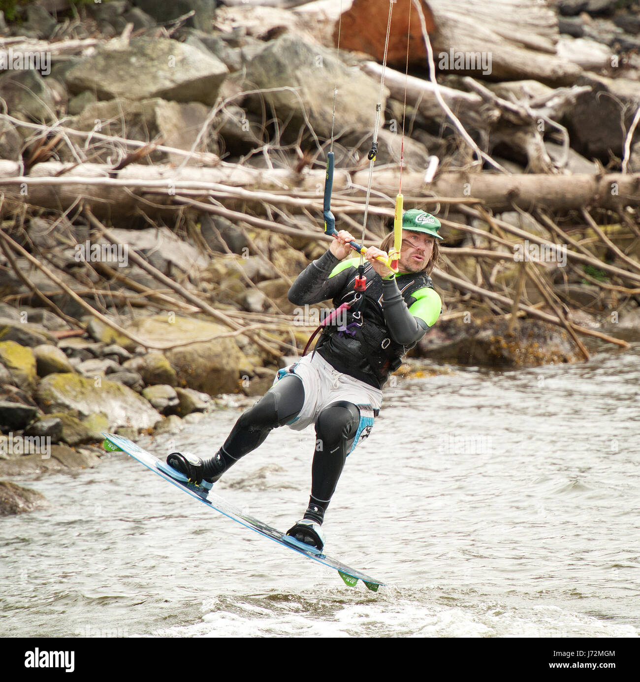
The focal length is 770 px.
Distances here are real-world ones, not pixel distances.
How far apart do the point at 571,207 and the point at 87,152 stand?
7521 millimetres

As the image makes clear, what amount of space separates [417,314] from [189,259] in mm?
8916

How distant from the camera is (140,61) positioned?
1387 centimetres

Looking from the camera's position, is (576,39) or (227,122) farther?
(576,39)

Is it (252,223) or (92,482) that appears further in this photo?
(252,223)

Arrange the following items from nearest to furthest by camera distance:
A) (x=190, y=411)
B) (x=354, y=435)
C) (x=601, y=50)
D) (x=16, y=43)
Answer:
(x=354, y=435) → (x=190, y=411) → (x=16, y=43) → (x=601, y=50)

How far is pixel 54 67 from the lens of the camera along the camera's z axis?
13898 millimetres

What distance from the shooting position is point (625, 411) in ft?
29.2

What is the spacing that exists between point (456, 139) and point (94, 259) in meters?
6.19

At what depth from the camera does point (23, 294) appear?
10688 millimetres

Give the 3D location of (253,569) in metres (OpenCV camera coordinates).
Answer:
(-0.45, 1.55, 5.25)

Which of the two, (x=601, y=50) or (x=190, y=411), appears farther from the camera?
(x=601, y=50)

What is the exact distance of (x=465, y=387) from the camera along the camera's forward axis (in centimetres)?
1063

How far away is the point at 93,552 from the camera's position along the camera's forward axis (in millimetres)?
5531

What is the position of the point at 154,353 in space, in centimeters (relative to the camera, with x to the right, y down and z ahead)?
(-214, 17, 1002)

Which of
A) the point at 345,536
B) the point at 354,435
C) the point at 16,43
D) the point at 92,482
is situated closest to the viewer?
the point at 354,435

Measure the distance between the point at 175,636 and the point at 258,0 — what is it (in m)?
17.4

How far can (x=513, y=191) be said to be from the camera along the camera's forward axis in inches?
462

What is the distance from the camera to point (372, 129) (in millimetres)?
13914

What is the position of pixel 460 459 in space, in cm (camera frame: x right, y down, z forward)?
(141, 118, 775)

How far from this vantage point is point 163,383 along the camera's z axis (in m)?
9.85

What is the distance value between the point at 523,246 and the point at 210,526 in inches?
250

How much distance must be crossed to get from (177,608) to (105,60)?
38.8ft
